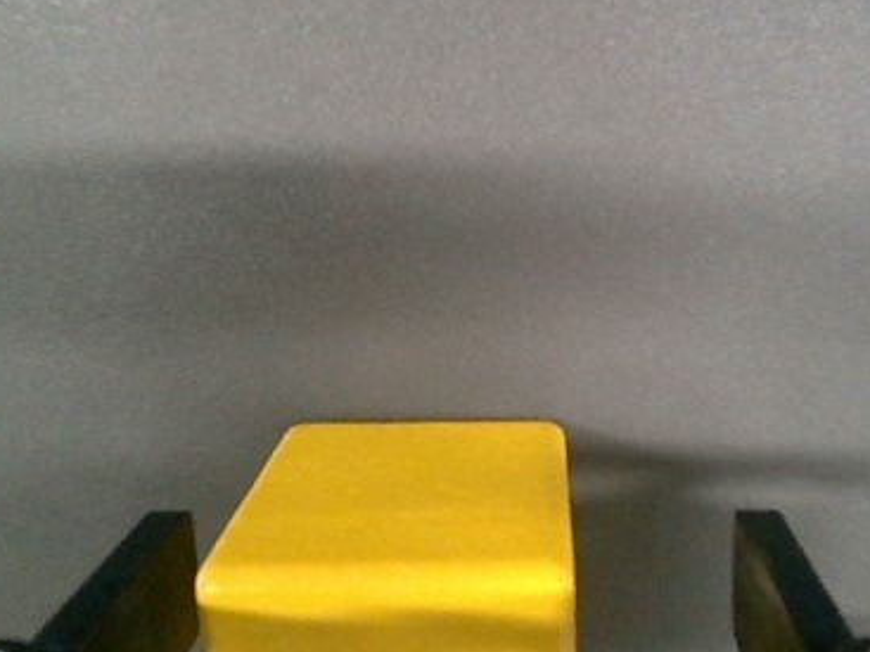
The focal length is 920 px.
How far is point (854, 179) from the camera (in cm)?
15.4
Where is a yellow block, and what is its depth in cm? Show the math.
Position in the image: (387, 584)
Opposite edges: (200, 603), (572, 603)
Apparent size = 572 - 200 = 372 px
Real size ~ 4.5 cm
Distance from the camera = focal length * real size / apparent size = 920 * 4.5 / 372 = 11.1 cm
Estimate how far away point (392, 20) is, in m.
0.150
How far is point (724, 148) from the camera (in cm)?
15.3
